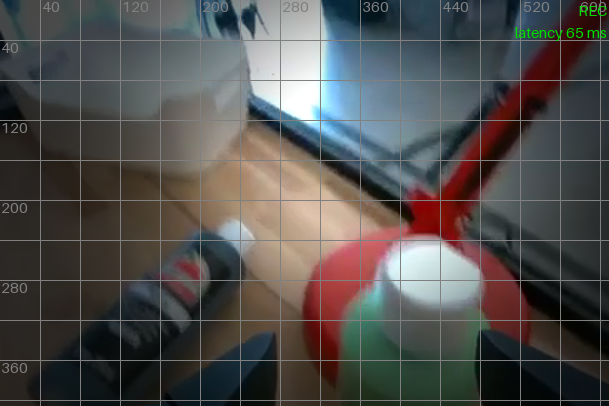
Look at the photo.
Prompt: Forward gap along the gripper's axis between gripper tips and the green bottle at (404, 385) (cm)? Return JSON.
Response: {"result_cm": 2.7}

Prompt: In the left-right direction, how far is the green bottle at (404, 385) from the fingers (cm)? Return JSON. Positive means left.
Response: {"left_cm": -0.8}

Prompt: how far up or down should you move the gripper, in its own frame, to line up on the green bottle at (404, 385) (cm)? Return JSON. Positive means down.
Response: {"down_cm": 2.5}

